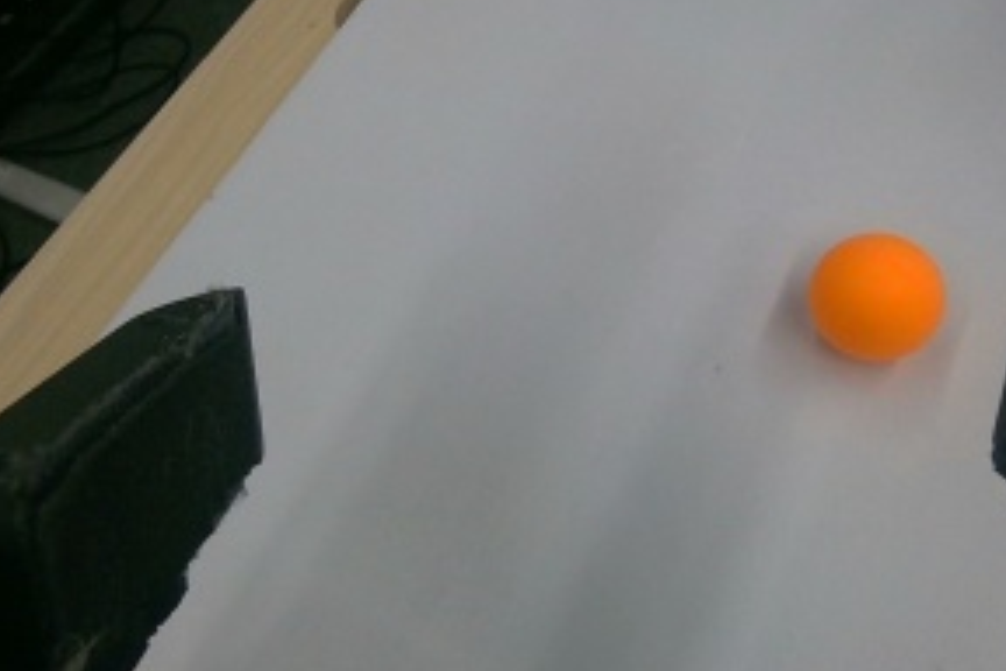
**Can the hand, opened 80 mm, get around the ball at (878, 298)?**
yes

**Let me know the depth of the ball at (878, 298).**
It's 225 mm away.

